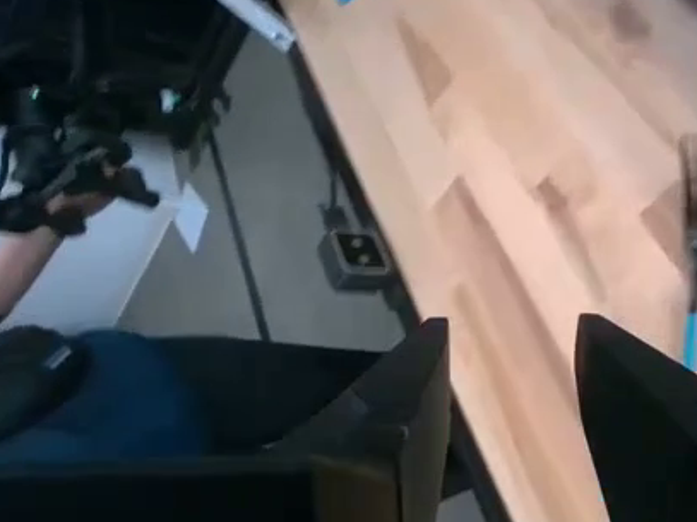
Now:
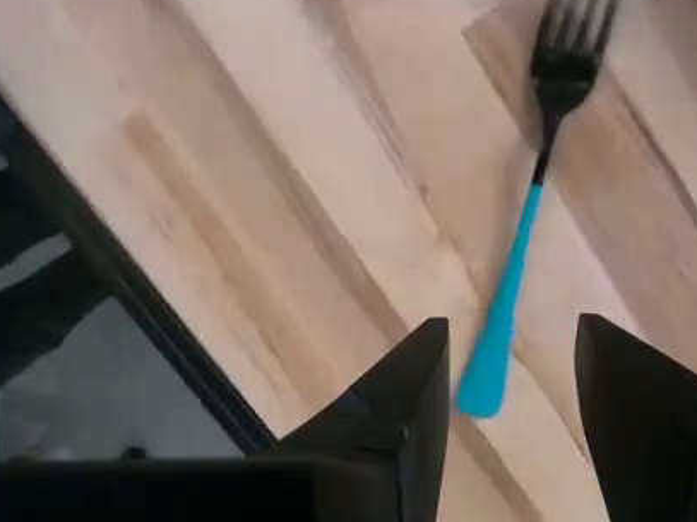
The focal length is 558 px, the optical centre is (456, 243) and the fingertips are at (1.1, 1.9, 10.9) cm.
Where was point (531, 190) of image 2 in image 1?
[690, 319]
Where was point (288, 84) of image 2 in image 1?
[538, 261]
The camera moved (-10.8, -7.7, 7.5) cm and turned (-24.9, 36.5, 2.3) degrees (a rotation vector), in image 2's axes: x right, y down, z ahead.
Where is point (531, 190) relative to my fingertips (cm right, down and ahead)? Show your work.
Match in image 1: (690, 319)
Lens distortion: small
Corrected for the turn = (690, 319) rotated by (24.9, -36.5, -2.3) degrees = (313, 62)
Disparity in x = 313 - 531 = -218 px
Pixels from centre = 313 - 456 = -143 px
Depth = (focal length · move right - pixels from centre · move ahead) / disparity = (558 · (-10.8) - (-143) · 7.5) / (-218) = (-6026.4 - (-1072.5)) / (-218) = -4953.9 / (-218) = 22.7 cm
Right of the camera = (x - centre x) · depth / focal length = (531 - 456) · 22.7 / 558 = 3.1 cm
Down from the camera = (y - centre y) · depth / focal length = (190 - 243) · 22.7 / 558 = -2.2 cm
Offset = (right, down, depth) - fingertips = (3.1, -2.2, 22.7) - (1.1, 1.9, 10.9) = (2.0, -4.1, 11.8) cm
Between the fingers? no
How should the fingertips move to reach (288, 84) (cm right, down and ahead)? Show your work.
Match in image 1: (538, 261)
Lens distortion: small
Corrected for the turn = (538, 261) rotated by (24.9, -36.5, -2.3) degrees = (135, -15)
Disparity in x = 135 - 288 = -153 px
Pixels from centre = 135 - 456 = -321 px
Depth = (focal length · move right - pixels from centre · move ahead) / disparity = (558 · (-10.8) - (-321) · 7.5) / (-153) = (-6026.4 - (-2407.5)) / (-153) = -3618.9 / (-153) = 23.7 cm
Right of the camera = (x - centre x) · depth / focal length = (288 - 456) · 23.7 / 558 = -7.1 cm
Down from the camera = (y - centre y) · depth / focal length = (84 - 243) · 23.7 / 558 = -6.8 cm
Offset = (right, down, depth) - fingertips = (-7.1, -6.8, 23.7) - (1.1, 1.9, 10.9) = (-8.2, -8.7, 12.8) cm
Between the fingers? no
